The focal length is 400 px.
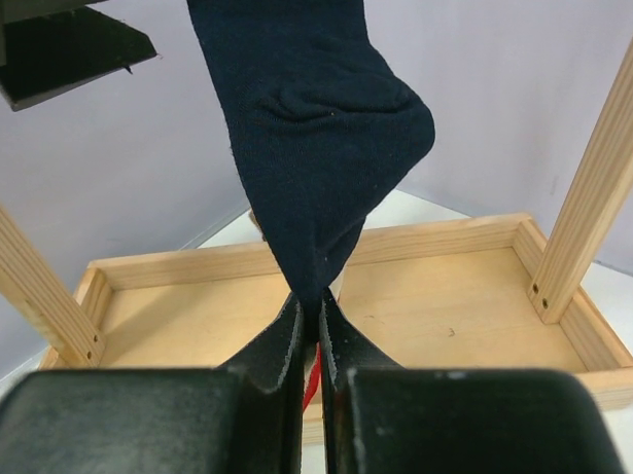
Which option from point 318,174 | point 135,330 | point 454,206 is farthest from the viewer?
point 454,206

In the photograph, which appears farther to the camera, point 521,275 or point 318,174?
point 521,275

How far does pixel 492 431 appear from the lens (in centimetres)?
3.0

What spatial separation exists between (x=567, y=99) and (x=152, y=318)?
0.550 m

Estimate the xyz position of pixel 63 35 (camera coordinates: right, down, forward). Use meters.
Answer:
(-0.128, -0.102, 0.202)

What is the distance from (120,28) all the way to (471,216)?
532 mm

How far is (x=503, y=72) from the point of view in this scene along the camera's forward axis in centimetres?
47.6

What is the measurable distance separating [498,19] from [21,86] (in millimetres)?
464

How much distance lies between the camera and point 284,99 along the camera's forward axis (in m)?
0.137

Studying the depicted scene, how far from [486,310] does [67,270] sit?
1.729ft

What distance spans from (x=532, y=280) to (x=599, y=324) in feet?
0.285

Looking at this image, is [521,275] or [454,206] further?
[454,206]

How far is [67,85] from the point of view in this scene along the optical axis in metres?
0.204

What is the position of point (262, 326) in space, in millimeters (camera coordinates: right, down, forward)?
(-63, 105, 472)

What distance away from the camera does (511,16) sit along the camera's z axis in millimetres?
440

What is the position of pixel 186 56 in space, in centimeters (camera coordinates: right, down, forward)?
(-17.6, -24.6, 54.6)

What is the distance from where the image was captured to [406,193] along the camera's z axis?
652mm

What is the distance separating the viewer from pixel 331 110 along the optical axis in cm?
14.1

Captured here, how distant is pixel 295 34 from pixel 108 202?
47.4cm

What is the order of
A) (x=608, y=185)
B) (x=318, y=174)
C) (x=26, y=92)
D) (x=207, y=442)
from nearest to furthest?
(x=207, y=442)
(x=318, y=174)
(x=26, y=92)
(x=608, y=185)

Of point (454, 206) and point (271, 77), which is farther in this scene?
point (454, 206)

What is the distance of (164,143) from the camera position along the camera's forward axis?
1.871ft

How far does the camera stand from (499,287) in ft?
1.594
